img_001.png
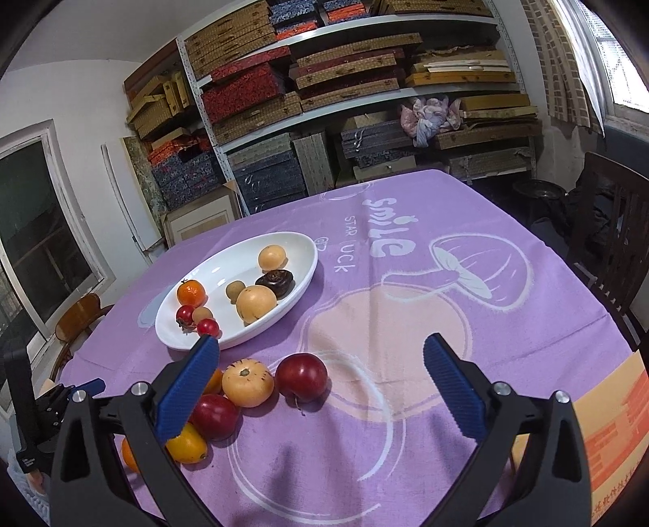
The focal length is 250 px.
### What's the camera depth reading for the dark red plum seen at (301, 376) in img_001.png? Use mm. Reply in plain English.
From the lens, the dark red plum seen at (301, 376) in img_001.png is about 165mm away.

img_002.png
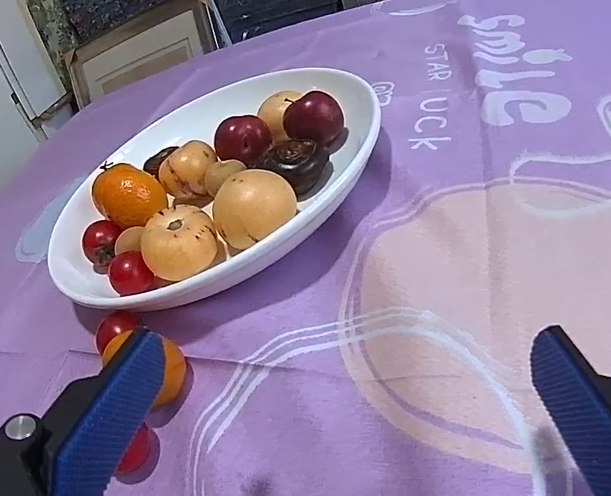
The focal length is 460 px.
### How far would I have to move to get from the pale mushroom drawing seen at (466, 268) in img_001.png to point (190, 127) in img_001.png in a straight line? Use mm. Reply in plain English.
The distance of the pale mushroom drawing seen at (466, 268) in img_001.png from point (190, 127) in img_001.png is about 2041mm.

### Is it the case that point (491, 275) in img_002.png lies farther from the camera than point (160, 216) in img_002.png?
no

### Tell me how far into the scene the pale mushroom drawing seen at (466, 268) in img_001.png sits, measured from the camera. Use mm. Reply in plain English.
The estimated depth of the pale mushroom drawing seen at (466, 268) in img_001.png from the camera is 250mm.

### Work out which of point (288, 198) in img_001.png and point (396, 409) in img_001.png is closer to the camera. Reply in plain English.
Of point (288, 198) in img_001.png and point (396, 409) in img_001.png, nearest the camera position is point (396, 409) in img_001.png.

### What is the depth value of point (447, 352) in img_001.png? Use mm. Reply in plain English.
The distance from the camera to point (447, 352) in img_001.png comes out to 86mm.

